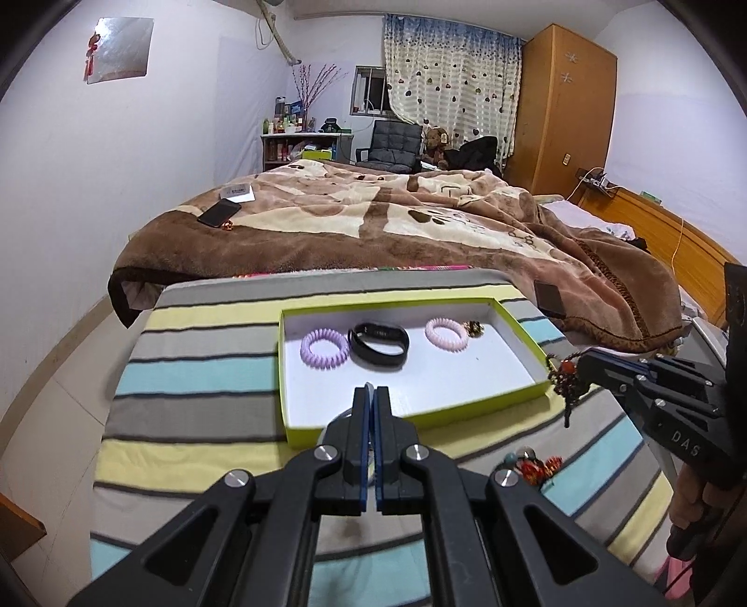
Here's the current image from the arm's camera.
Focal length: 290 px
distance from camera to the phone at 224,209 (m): 0.756
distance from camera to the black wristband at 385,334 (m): 0.320
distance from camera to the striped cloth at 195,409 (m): 0.222
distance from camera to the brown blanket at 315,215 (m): 0.806
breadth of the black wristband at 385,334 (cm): 6.8
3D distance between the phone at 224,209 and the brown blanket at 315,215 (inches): 11.4
